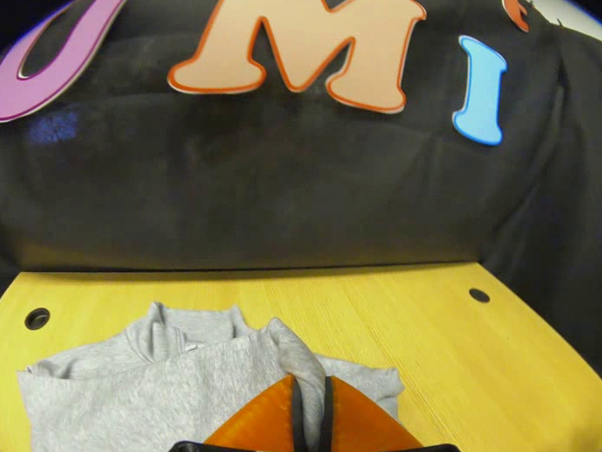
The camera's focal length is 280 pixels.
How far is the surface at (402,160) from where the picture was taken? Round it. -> Estimated at 0.40 m.
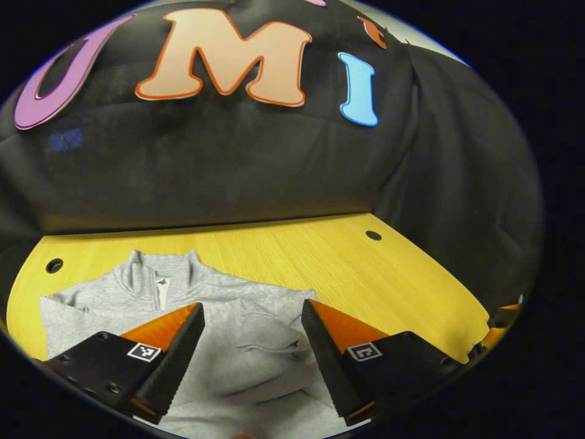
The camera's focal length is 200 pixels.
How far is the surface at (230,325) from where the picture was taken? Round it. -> Estimated at 0.21 m.
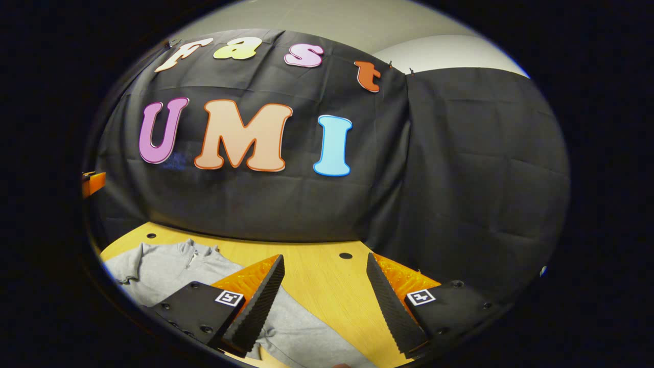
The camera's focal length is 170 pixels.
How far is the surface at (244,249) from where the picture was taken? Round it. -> Estimated at 0.54 m.
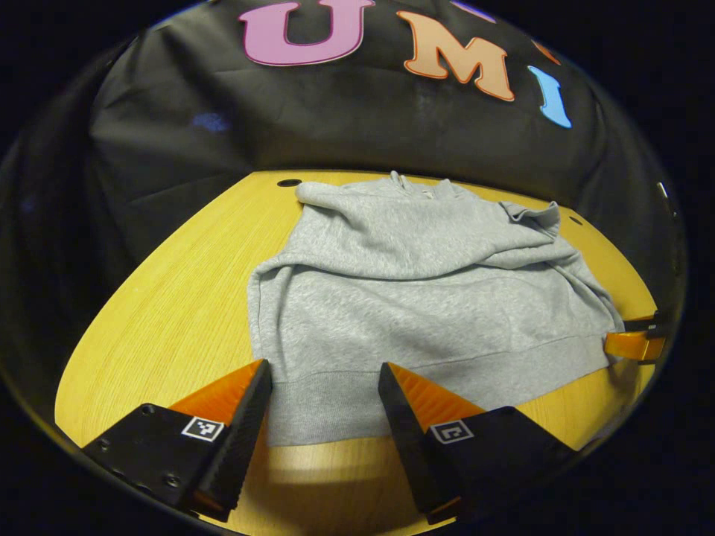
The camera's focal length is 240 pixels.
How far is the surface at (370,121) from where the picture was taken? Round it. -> Estimated at 0.46 m.
